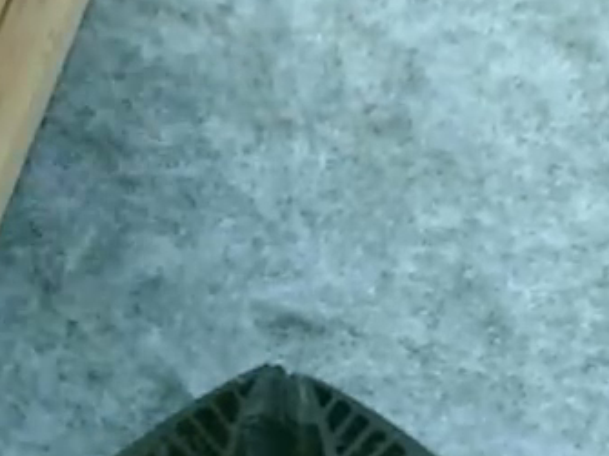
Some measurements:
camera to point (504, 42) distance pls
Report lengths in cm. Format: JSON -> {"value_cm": 15.7}
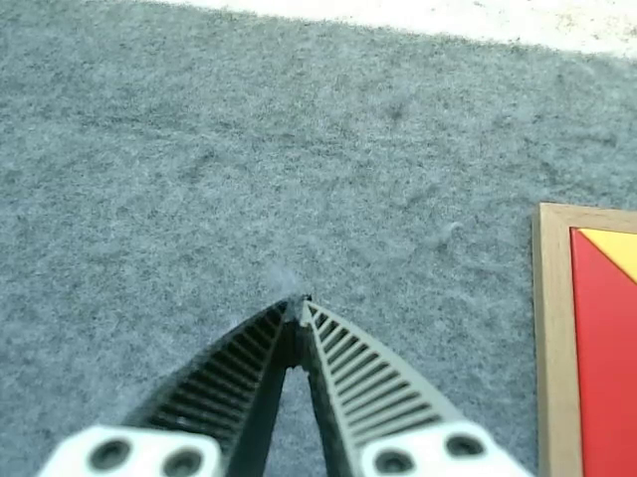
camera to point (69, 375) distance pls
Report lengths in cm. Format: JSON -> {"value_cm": 16.6}
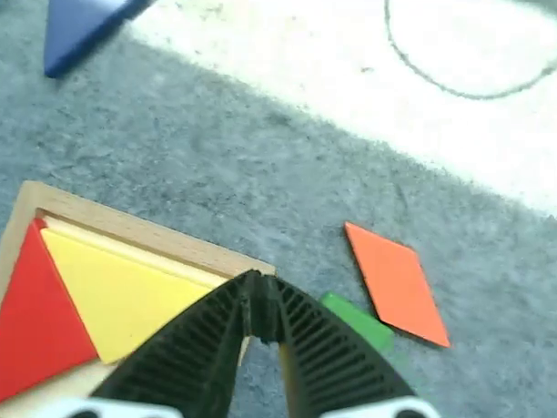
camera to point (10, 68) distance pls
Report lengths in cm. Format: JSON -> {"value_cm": 19.4}
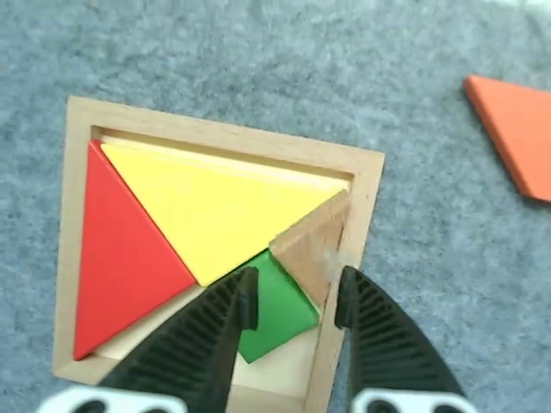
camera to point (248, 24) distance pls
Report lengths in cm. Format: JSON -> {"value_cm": 14.6}
